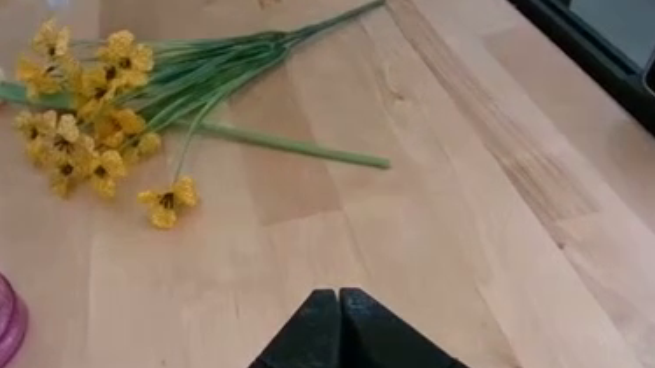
camera to the surface at column 186, row 246 longer than camera to the surface at column 233, row 114? Answer yes or no.
no
What is the true 3D distance from the surface at column 580, row 127 to the surface at column 494, row 46, in m? Just the number.
0.100
From this vantage point, how far off is the surface at column 253, row 335, in m? Just the number.
0.260
In the actual world, the surface at column 186, row 246 is how far from the surface at column 253, row 335, in m? Just the number.
0.069
Now determine: the surface at column 494, row 46 or the surface at column 580, row 127, which is farther from the camera?
surface at column 494, row 46
Give me the depth of the surface at column 244, row 251. Measure in m. Just the number.
0.297
